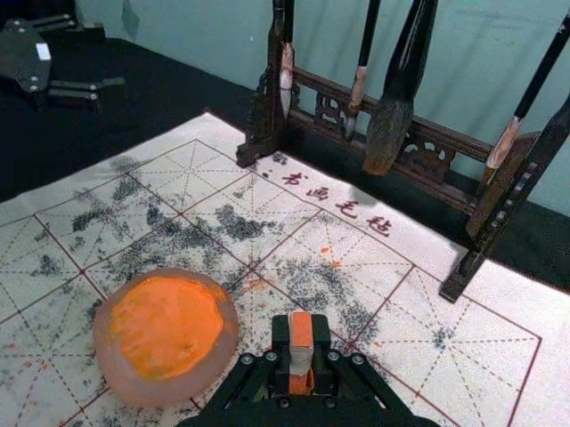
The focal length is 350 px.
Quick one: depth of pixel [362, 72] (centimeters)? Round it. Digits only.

28

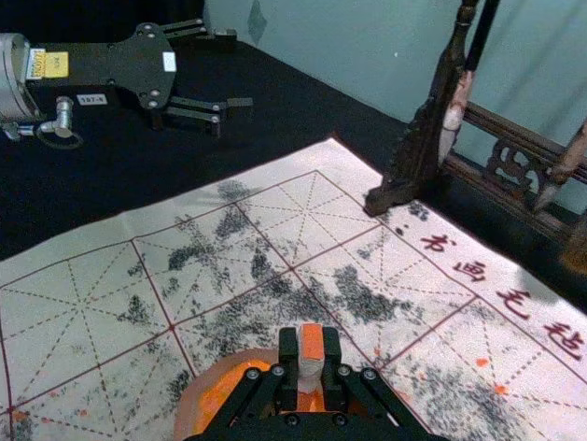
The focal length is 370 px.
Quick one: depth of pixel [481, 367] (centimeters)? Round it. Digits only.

23

